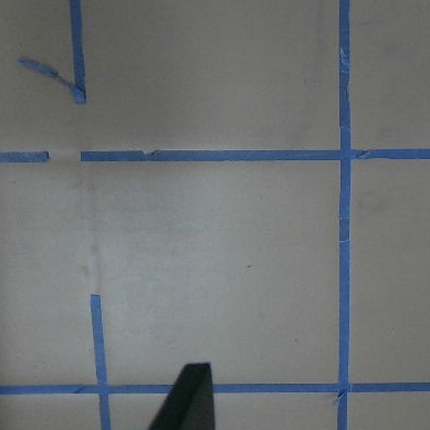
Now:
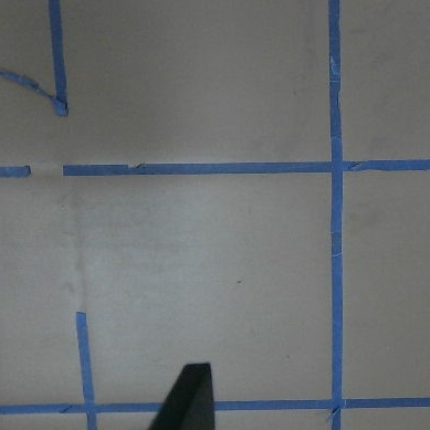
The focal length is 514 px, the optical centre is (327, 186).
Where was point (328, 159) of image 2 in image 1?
[337, 148]
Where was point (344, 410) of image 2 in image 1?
[350, 394]
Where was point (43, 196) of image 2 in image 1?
[61, 181]
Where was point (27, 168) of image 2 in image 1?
[45, 154]
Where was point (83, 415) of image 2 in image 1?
[96, 395]
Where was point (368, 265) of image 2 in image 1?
[375, 252]
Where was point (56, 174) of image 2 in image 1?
[74, 159]
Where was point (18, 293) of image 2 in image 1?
[35, 275]
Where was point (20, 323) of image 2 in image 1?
[36, 305]
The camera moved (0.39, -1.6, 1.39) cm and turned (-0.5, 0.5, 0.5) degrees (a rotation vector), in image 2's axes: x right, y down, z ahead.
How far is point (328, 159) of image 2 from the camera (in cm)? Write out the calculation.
In image 1: (337, 148)
Lens distortion: small
Corrected for the turn = (337, 148) rotated by (0.5, -0.5, -0.5) degrees = (332, 143)
Disparity in y = 143 - 159 = -16 px
Pixels from centre = 143 - 186 = -43 px
Depth = (focal length * move down - pixels from centre * move ahead) / disparity = (514 * (-1.6) - (-43) * 1.39) / (-16) = (-822.4 - (-59.77)) / (-16) = -762.63 / (-16) = 47.7 cm
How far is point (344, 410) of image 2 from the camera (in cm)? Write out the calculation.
In image 1: (350, 394)
Lens distortion: small
Corrected for the turn = (350, 394) rotated by (0.5, -0.5, -0.5) degrees = (347, 389)
Disparity in y = 389 - 410 = -21 px
Pixels from centre = 389 - 186 = 203 px
Depth = (focal length * move down - pixels from centre * move ahead) / disparity = (514 * (-1.6) - 203 * 1.39) / (-21) = (-822.4 - 282.17) / (-21) = -1104.57 / (-21) = 52.6 cm
